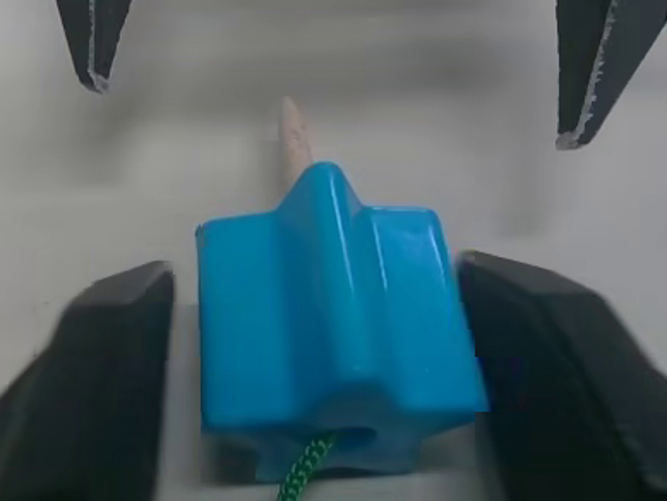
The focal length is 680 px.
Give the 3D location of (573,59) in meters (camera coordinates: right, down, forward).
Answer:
(0.035, -0.028, 0.103)

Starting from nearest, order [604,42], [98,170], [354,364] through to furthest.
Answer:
[354,364], [604,42], [98,170]

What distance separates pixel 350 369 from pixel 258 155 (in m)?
0.064

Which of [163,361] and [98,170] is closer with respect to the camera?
[163,361]

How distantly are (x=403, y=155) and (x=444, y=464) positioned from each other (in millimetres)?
57

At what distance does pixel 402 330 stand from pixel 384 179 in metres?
0.050

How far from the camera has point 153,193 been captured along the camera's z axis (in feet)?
0.392

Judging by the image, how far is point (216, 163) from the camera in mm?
124

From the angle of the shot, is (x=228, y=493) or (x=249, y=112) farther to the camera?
(x=249, y=112)

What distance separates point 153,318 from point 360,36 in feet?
0.304

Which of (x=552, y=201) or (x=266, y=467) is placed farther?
(x=552, y=201)

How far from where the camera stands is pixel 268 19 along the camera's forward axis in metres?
0.151

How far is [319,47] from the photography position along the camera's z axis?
0.147m

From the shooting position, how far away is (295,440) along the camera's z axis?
8.4 cm

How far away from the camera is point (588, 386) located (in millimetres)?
68

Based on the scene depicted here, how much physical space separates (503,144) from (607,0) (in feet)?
0.126

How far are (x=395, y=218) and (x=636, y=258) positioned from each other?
0.052 metres

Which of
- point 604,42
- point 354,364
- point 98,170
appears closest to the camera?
point 354,364

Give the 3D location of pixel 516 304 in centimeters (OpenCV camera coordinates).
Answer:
(2.1, 0.6, 8.0)

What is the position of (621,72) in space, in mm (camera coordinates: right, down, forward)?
(40, -25, 99)

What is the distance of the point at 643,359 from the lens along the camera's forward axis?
0.072 m

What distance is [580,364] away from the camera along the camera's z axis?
0.070 meters

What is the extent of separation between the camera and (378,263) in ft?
0.269
